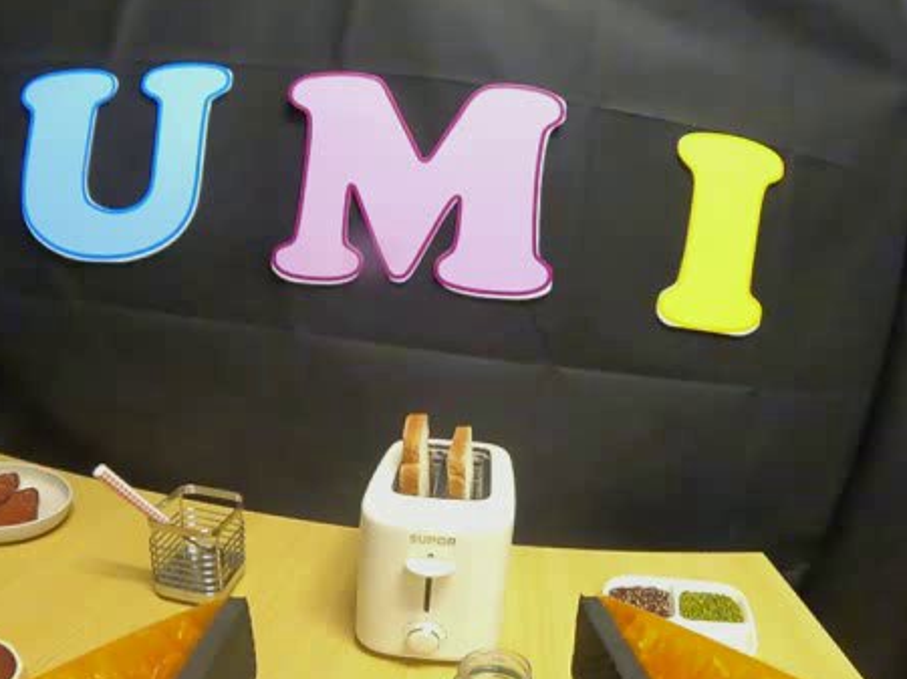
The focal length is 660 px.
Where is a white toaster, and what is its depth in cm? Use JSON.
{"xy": [430, 581], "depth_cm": 48.1}
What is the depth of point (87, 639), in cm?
46.4
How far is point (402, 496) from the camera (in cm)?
51.2
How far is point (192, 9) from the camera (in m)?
0.80
